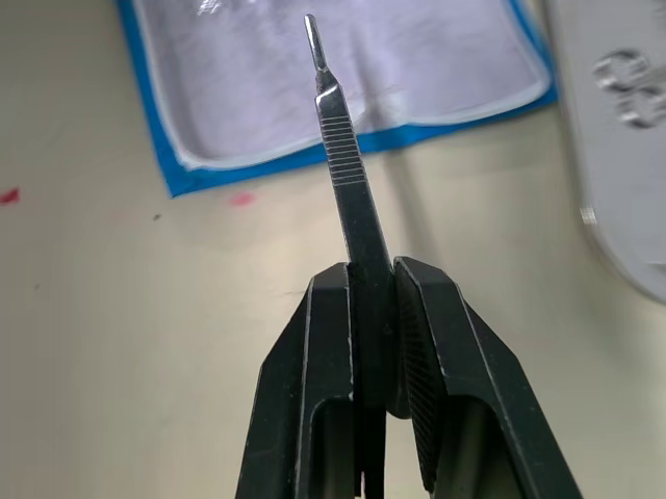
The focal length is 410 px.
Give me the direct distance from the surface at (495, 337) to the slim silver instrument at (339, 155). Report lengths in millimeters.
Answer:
61
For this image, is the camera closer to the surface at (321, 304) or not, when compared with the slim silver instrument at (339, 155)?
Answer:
yes
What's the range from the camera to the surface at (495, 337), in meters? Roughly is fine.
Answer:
0.07
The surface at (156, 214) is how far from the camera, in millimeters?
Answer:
158
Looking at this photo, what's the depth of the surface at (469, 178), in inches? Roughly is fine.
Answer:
7
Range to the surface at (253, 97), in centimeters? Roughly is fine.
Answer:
17
